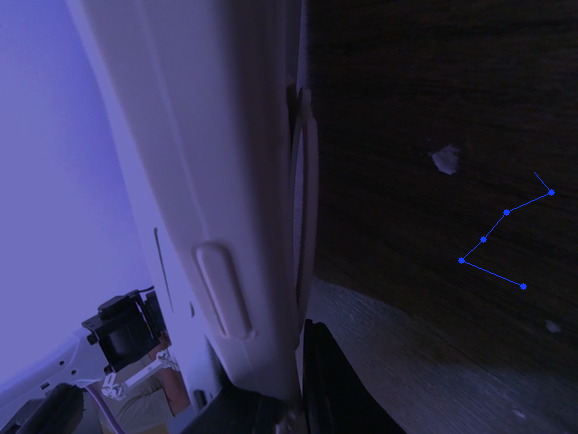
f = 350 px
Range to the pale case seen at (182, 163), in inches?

1.5

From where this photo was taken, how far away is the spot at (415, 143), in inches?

2.9

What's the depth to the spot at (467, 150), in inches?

2.5

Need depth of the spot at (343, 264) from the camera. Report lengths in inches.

4.7

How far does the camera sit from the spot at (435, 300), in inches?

3.4

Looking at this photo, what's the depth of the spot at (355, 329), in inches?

5.0

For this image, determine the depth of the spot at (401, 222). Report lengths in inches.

3.4

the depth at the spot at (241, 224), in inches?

1.7

